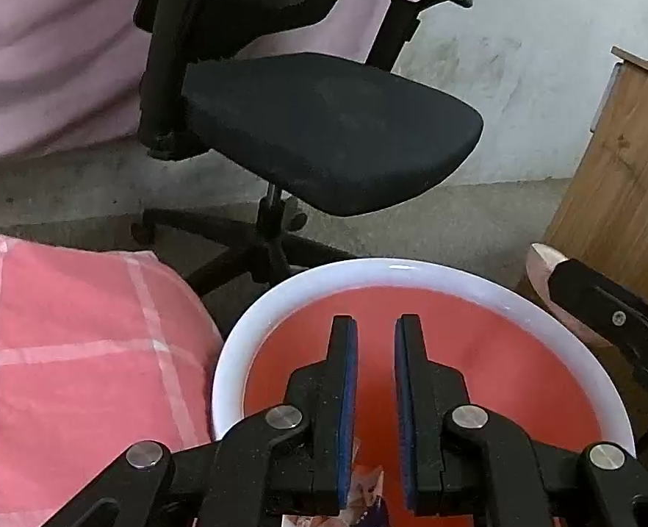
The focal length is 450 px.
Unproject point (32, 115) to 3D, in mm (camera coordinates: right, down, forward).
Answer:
(-613, -283, 754)

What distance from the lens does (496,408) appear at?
35.7 cm

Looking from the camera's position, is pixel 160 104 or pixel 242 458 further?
pixel 160 104

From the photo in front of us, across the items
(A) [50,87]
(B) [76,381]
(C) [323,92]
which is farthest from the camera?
(A) [50,87]

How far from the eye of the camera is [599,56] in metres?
1.61

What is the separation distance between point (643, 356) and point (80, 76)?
0.98 metres

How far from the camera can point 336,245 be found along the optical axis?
4.011ft

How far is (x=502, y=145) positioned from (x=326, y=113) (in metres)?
1.37

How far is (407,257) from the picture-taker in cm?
125.4

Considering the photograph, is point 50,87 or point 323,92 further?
point 50,87

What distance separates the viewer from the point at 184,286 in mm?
344

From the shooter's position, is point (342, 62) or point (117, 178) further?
point (117, 178)

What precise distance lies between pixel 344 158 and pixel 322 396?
389mm

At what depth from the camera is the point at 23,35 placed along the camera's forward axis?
2.151 feet

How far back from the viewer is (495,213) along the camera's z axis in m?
1.59

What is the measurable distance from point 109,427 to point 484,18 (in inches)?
58.13

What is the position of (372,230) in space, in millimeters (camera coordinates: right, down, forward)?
(144, -97, 1320)

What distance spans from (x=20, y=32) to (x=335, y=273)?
814 mm

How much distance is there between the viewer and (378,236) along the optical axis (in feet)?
4.28

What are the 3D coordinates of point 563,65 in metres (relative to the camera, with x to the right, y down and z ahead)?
(0.977, -0.802, 1.535)

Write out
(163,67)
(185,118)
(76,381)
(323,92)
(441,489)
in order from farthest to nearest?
(323,92), (185,118), (163,67), (76,381), (441,489)

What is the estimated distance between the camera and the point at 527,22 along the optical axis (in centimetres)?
130.9

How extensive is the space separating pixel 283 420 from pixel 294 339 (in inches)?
9.29
